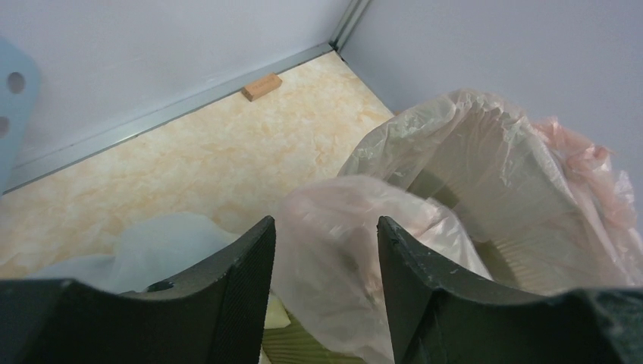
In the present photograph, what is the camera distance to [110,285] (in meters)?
0.221

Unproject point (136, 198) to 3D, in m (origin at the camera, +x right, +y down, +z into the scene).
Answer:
(-0.239, 0.020, 0.410)

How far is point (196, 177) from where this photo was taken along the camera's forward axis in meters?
0.455

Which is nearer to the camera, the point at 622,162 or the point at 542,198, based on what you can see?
the point at 542,198

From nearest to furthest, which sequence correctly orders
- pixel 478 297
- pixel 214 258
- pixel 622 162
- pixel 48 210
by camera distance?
1. pixel 478 297
2. pixel 214 258
3. pixel 48 210
4. pixel 622 162

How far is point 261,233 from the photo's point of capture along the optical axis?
0.121 metres

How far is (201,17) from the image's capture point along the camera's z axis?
1.384 feet

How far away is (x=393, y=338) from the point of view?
0.116 m

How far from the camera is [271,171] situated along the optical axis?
51.3 cm

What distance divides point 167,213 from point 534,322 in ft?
1.448

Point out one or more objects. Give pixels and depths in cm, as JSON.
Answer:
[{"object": "small wooden block", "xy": [261, 86], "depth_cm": 56.4}, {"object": "pale pink bag", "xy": [334, 265], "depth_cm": 15.6}]

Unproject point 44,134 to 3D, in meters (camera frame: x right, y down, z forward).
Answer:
(-0.330, -0.055, 0.378)

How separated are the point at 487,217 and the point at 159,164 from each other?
408mm

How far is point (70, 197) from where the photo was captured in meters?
0.378

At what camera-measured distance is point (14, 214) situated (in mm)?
349

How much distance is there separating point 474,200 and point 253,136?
1.138 feet

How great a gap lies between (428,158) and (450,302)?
0.262m

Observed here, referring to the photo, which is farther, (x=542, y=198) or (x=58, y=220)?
(x=58, y=220)
